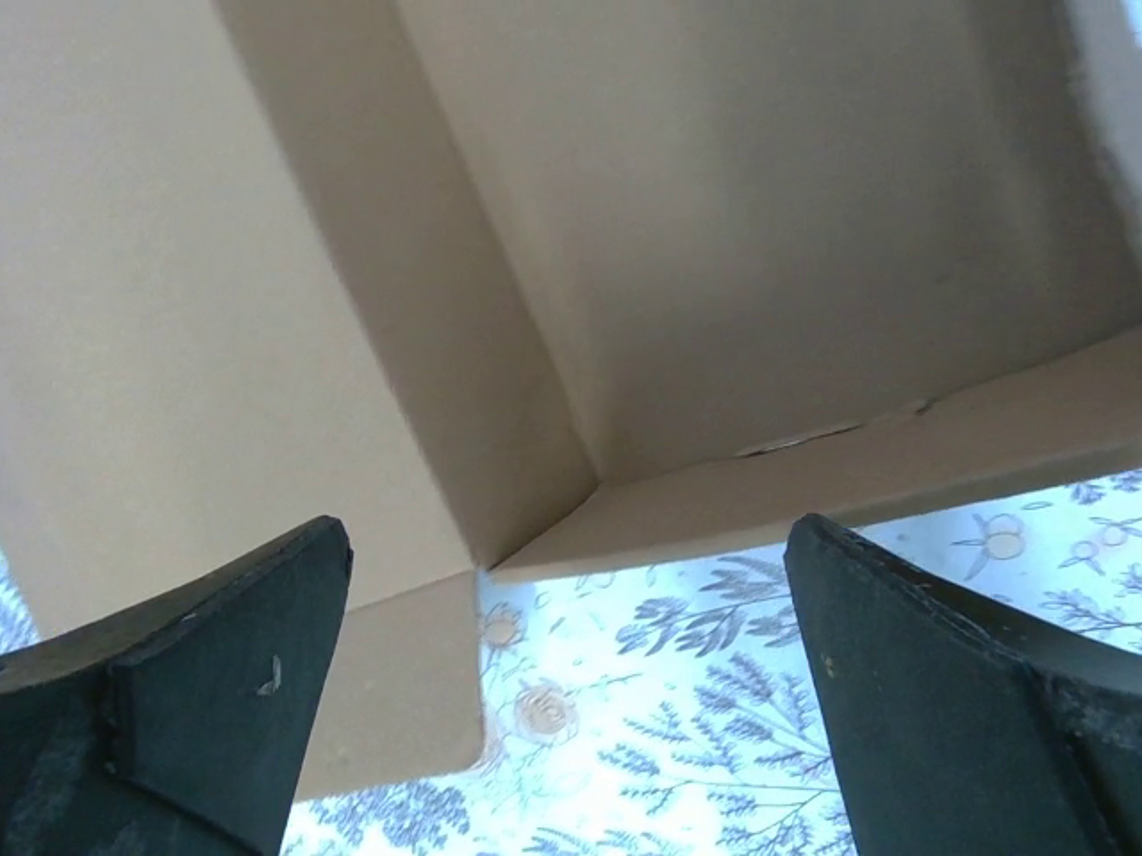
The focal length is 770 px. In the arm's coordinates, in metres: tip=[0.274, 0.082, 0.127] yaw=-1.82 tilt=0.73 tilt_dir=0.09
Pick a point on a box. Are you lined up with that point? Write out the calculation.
Box: at (566, 286)
Going straight down, the gripper lands at: (674, 423)
Error right in the image: about -0.038 m
Error up in the image: about 0.046 m
Image right, in the arm's axes = (cos(yaw), sin(yaw)) = (cos(-1.82), sin(-1.82)) = (-0.247, -0.969)
Image up, in the arm's axes = (-sin(yaw), cos(yaw)) = (0.969, -0.247)
Move = error right * image right + error up * image up = -0.038 * (-0.247, -0.969) + 0.046 * (0.969, -0.247) = (0.054, 0.025) m
Target = tip + move = (0.274, 0.082) + (0.054, 0.025) = (0.328, 0.107) m
Length of the move = sqrt(0.054^2 + 0.025^2) = 0.060 m
Lined up (within 0.02 m)? 0.060 >= 0.02, so no
